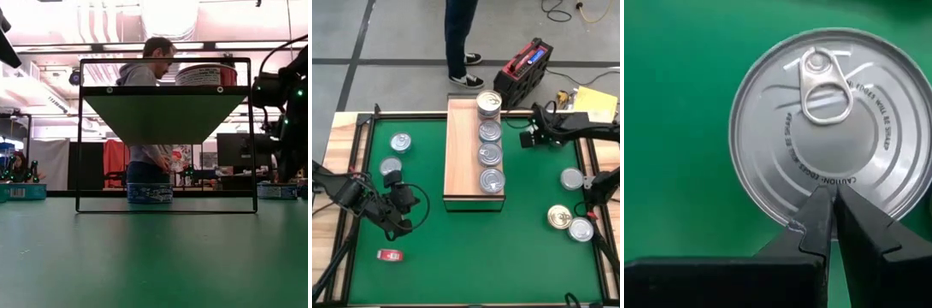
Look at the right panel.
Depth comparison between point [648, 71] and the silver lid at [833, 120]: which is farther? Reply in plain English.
Between point [648, 71] and the silver lid at [833, 120], the greater distance from the camera belongs to point [648, 71].
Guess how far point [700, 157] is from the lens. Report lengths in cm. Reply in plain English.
From where the picture was taken, point [700, 157] is about 15.2 cm away.
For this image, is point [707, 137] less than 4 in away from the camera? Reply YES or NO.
NO
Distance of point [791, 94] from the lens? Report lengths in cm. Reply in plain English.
Measured from the camera, point [791, 94] is 11.4 cm away.
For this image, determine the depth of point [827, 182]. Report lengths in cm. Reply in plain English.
Looking through the camera, point [827, 182] is about 11.1 cm away.
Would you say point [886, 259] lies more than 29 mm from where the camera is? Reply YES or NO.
YES
